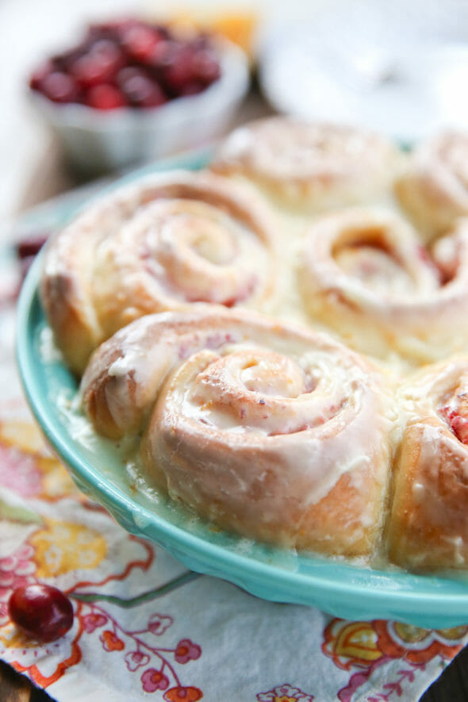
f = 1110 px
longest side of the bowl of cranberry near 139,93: 10.0 cm
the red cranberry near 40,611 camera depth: 32.8 cm
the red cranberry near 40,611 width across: 1.6 cm
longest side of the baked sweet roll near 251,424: 9.3 cm
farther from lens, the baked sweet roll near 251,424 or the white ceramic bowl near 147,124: the white ceramic bowl
